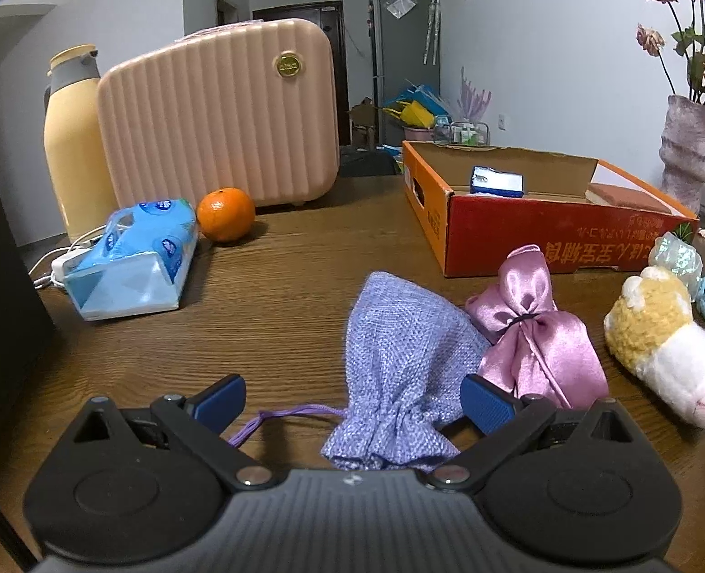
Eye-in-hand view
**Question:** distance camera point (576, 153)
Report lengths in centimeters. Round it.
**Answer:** 101 cm

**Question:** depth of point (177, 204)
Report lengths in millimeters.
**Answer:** 298 mm

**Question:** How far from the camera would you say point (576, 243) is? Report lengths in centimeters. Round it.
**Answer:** 24 cm

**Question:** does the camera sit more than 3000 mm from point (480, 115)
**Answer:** Nope

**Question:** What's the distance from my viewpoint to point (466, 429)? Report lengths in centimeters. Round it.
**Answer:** 15 cm

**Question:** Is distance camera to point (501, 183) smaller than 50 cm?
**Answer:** Yep

